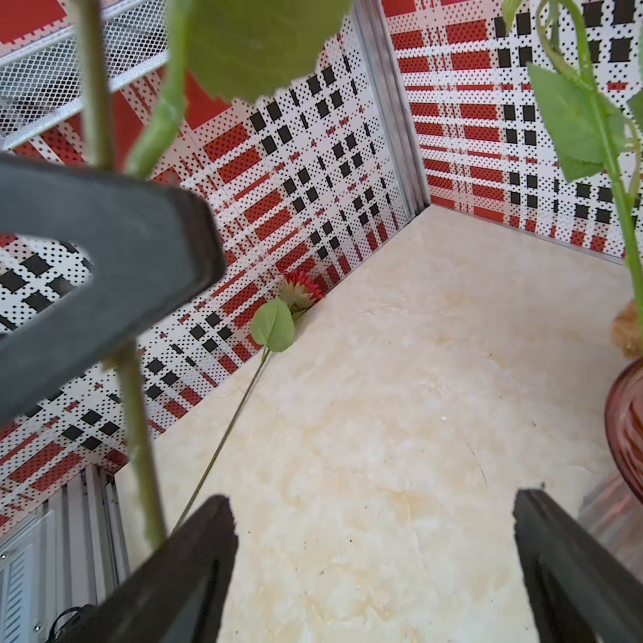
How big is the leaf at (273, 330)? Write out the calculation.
True span ~ 7.8 cm
Endpoints: (261, 306), (284, 350)
Span in the image = sqrt((284 - 261)**2 + (350 - 306)**2) = 50 px
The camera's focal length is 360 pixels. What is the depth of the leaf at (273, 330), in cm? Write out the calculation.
Depth = focal length * true span / span in the image = 360 * 7.8 / 50 = 56.2 cm
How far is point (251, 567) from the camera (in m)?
0.397
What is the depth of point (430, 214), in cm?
72.1
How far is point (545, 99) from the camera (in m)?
0.161
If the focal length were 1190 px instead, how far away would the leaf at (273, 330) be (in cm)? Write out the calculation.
Depth = focal length * true span / span in the image = 1190 * 7.8 / 50 = 185.6 cm
